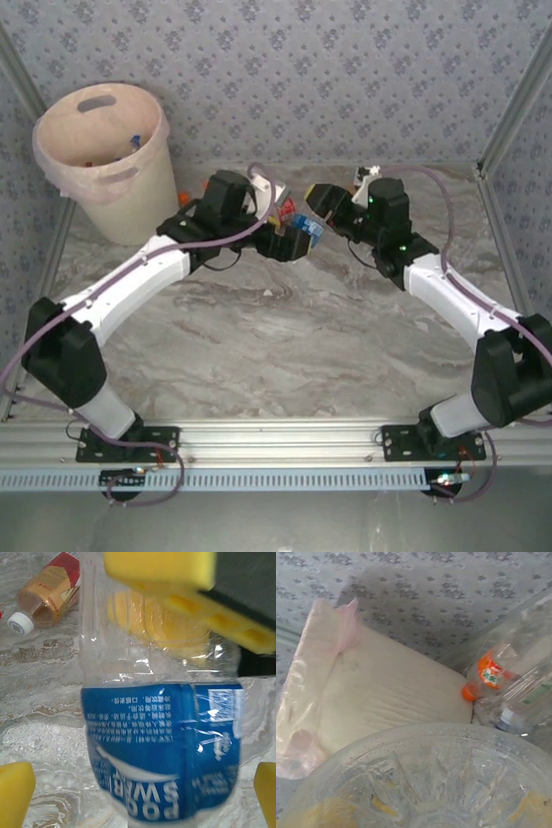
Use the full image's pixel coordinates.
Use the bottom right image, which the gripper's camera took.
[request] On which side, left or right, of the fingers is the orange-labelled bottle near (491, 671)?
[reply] right
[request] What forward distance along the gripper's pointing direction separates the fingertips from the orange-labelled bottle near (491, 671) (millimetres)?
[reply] 355 mm
